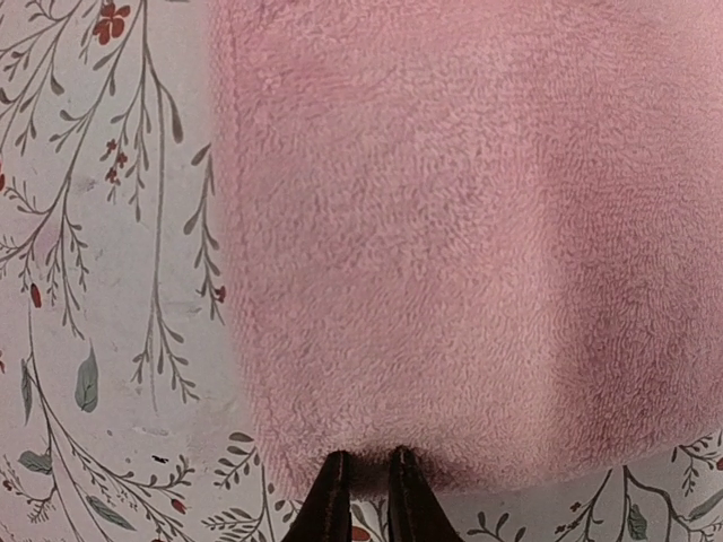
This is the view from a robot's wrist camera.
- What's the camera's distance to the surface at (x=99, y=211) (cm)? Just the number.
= 9.2
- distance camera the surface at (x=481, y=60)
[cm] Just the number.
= 7.6
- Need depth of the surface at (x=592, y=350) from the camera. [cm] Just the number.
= 8.4
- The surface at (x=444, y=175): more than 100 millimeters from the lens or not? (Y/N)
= N
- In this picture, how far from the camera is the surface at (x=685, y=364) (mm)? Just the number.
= 79
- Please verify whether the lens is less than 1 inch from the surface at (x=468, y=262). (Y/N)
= N
